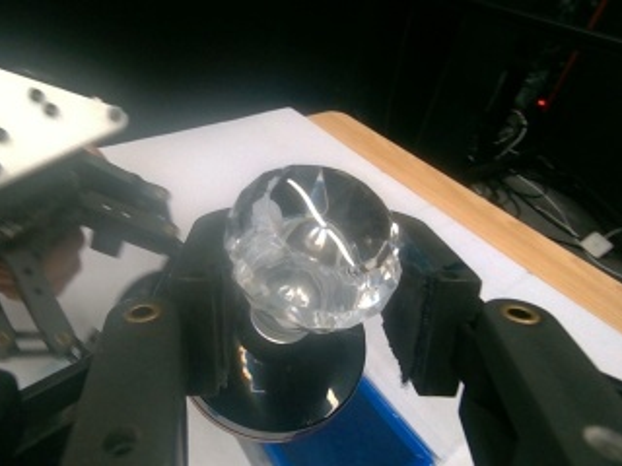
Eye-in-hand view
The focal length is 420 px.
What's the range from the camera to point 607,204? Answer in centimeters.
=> around 171.4 centimetres
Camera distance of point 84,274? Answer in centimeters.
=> around 33.6 centimetres
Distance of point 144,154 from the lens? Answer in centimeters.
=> around 48.9 centimetres
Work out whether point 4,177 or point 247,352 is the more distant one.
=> point 4,177
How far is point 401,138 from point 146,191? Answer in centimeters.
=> around 149.5 centimetres
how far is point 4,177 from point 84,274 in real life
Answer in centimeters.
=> around 22.6 centimetres
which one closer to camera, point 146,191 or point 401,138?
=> point 146,191
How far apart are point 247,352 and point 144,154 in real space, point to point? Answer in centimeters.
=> around 45.1 centimetres
